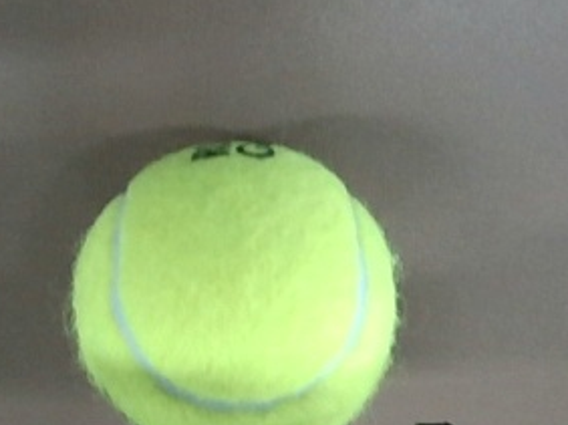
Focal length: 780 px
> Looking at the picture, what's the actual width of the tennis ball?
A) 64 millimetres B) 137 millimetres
A
